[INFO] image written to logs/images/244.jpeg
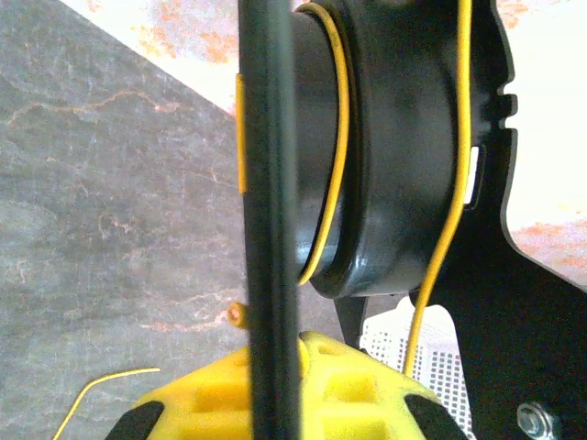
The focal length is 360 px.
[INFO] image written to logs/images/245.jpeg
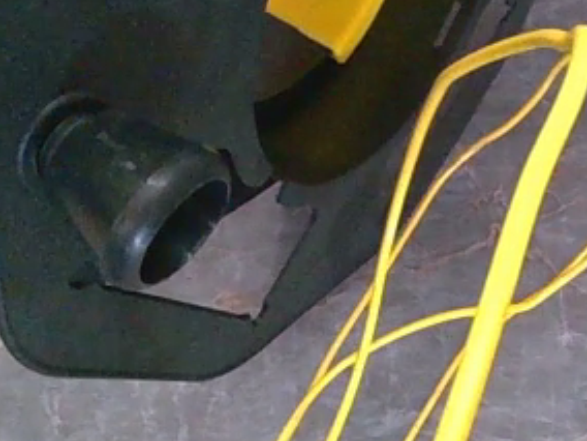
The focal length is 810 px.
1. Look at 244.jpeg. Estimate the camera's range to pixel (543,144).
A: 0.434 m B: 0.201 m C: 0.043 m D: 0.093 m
A: 0.434 m
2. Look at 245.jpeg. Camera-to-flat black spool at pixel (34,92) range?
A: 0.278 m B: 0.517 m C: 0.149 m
C: 0.149 m
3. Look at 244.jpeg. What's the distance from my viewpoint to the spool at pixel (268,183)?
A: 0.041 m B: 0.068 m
A: 0.041 m
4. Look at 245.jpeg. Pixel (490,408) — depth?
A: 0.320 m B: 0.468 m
A: 0.320 m
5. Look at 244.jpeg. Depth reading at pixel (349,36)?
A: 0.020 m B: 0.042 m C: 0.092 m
C: 0.092 m
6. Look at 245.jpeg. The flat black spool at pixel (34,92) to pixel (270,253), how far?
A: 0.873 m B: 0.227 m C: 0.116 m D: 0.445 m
B: 0.227 m
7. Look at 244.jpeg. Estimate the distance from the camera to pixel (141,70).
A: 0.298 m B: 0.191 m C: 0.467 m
C: 0.467 m
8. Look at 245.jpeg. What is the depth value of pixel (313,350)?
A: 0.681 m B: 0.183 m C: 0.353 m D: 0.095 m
C: 0.353 m
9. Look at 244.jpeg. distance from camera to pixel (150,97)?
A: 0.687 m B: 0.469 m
B: 0.469 m
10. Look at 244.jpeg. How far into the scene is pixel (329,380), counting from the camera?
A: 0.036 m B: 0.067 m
B: 0.067 m
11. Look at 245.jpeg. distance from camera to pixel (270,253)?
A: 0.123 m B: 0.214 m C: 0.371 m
C: 0.371 m
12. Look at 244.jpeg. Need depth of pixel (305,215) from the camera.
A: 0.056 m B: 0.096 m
B: 0.096 m
